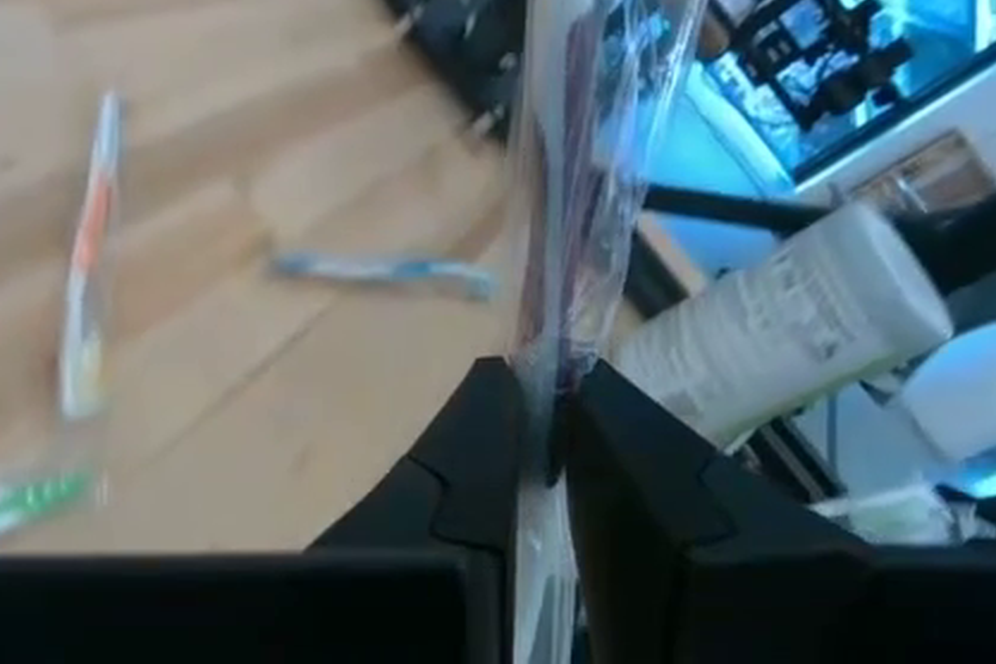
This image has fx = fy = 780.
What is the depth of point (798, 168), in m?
4.513
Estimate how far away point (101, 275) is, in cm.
33.5
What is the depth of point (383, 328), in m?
0.444
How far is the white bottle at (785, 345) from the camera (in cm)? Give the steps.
Real size ≈ 9.3 cm
Endpoints: (742, 271), (815, 394)
Size in pixels = √((815 − 742)² + (394 − 271)²) = 143 px
Distance = focal length × real size ÷ size in pixels = 780 × 9.3 ÷ 143 = 50.7 cm
